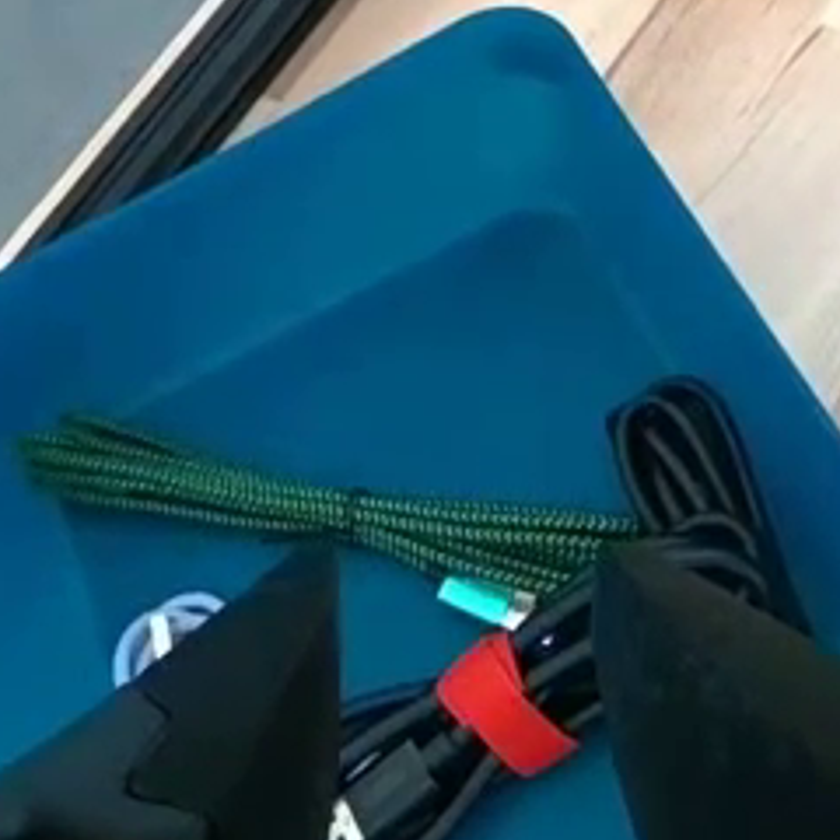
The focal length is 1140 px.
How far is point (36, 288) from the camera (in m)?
0.28
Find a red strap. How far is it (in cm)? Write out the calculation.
Position in the image: (481, 687)
Opposite edges: (464, 655), (541, 773)
Apparent span = √((541 - 464)² + (773 - 655)²) = 141 px
Real span ≈ 3.0 cm
Depth = focal length · real span / apparent span = 1140 · 3.0 / 141 = 24.3 cm
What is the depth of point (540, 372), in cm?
29.8
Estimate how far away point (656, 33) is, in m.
0.33
